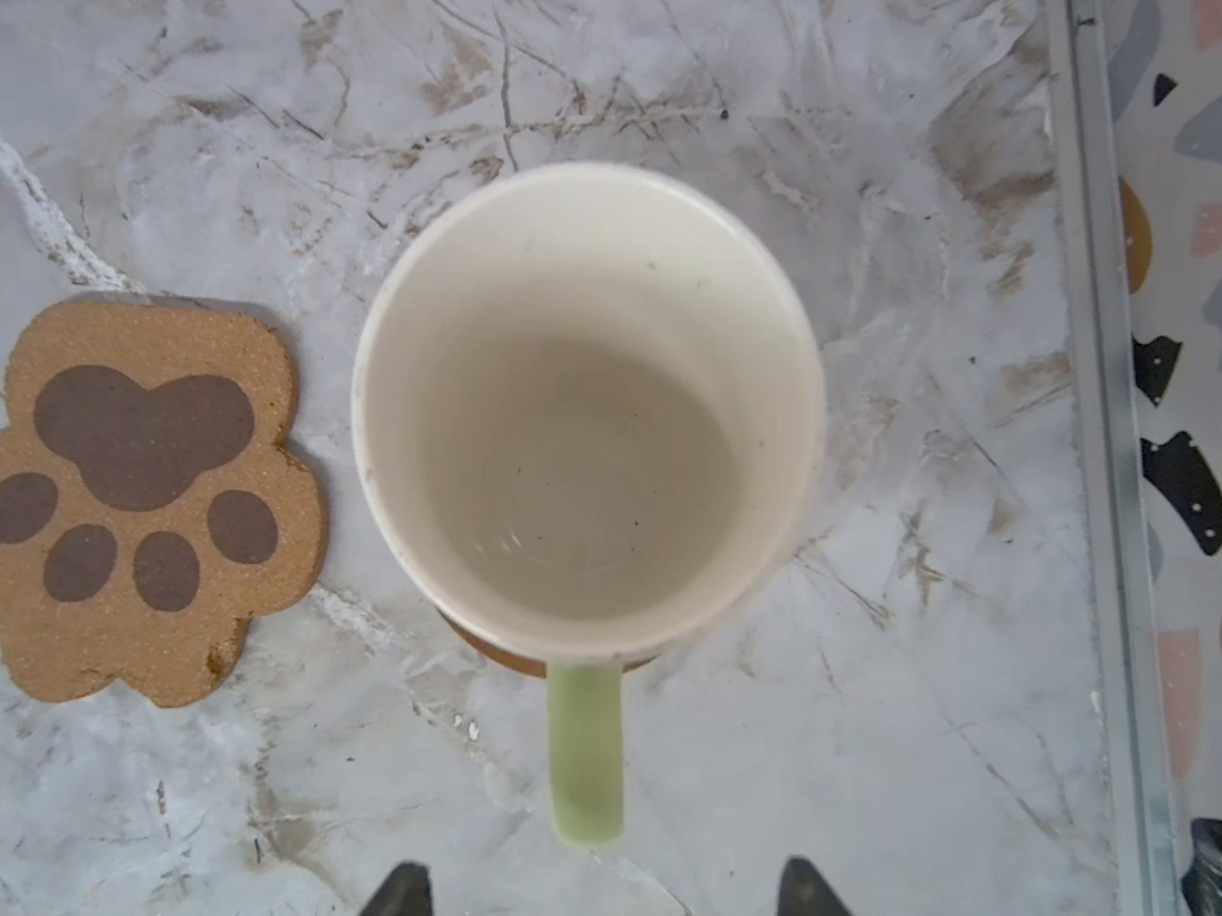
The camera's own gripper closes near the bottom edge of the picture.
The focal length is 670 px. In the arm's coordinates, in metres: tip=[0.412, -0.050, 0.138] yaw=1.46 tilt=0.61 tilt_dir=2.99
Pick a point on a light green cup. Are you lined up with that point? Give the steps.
Light green cup: pixel (648, 334)
Going straight down, the gripper lands at: (592, 833)
Gap right in the image ≈ 0.014 m
Gap up in the image ≈ 0.100 m
Image right, in the arm's axes = (cos(yaw), sin(yaw)) = (cos(1.46), sin(1.46)) = (0.111, 0.994)
Image up, in the arm's axes = (-sin(yaw), cos(yaw)) = (-0.994, 0.111)
Move = gap right × image right + gap up × image up = 0.014 × (0.111, 0.994) + 0.100 × (-0.994, 0.111) = (-0.098, 0.025) m
New position = tip + move = (0.412, -0.050) + (-0.098, 0.025) = (0.314, -0.025) m
Length of the move = √((-0.098)² + 0.025²) = 0.101 m
Lined up (within 0.02 m)? 0.101 ≥ 0.02, so no
